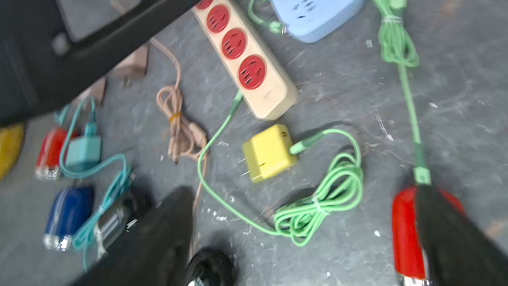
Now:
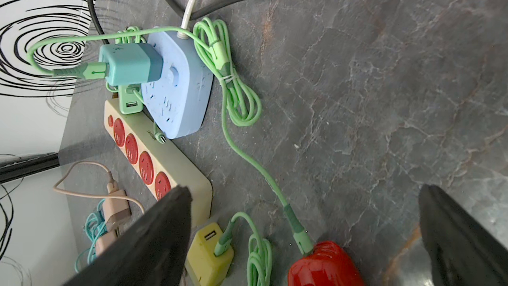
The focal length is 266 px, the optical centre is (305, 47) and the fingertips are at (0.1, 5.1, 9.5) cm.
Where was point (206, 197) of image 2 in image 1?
[291, 101]
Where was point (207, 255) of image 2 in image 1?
[283, 149]
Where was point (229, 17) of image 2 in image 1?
out of view
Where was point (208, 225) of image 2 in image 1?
[283, 125]
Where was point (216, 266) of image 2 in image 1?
[290, 161]
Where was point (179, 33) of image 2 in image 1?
out of view
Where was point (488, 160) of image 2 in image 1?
out of view
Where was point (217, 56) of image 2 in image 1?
out of view
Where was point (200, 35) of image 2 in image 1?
out of view
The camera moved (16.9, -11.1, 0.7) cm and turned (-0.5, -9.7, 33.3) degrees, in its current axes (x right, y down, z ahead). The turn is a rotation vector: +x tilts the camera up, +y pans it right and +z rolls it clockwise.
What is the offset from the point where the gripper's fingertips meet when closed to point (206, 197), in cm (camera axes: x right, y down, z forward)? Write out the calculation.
Match in image 1: (291, 101)
Lens distortion: small
Corrected for the turn = (291, 101) rotated by (0.5, 9.7, -33.3) degrees = (366, 85)
Parallax in x = 366 - 206 = 160 px
Pixels from centre = 366 - 305 = 61 px
Depth = (focal length * move right - pixels from centre * move ahead) / parallax = (266 * 16.9 - 61 * 0.7) / 160 = (4495.4 - 42.7) / 160 = 4452.7 / 160 = 27.8 cm
Right of the camera ~ -10.4 cm
Down from the camera ~ 14.6 cm
From the fingertips = (right, down, depth) - fingertips = (-10.4, 14.6, 27.8) - (0.1, 5.1, 9.5) = (-10.5, 9.5, 18.3) cm
Between the fingers? no
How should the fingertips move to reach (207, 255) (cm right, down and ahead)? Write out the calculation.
Match in image 1: (283, 149)
Lens distortion: small
Corrected for the turn = (283, 149) rotated by (0.5, 9.7, -33.3) degrees = (386, 131)
Parallax in x = 386 - 207 = 179 px
Pixels from centre = 386 - 305 = 81 px
Depth = (focal length * move right - pixels from centre * move ahead) / parallax = (266 * 16.9 - 81 * 0.7) / 179 = (4495.4 - 56.7) / 179 = 4438.7 / 179 = 24.8 cm
Right of the camera ~ -9.1 cm
Down from the camera ~ 18.1 cm
From the fingertips = (right, down, depth) - fingertips = (-9.1, 18.1, 24.8) - (0.1, 5.1, 9.5) = (-9.2, 13.0, 15.3) cm
Between the fingers? no
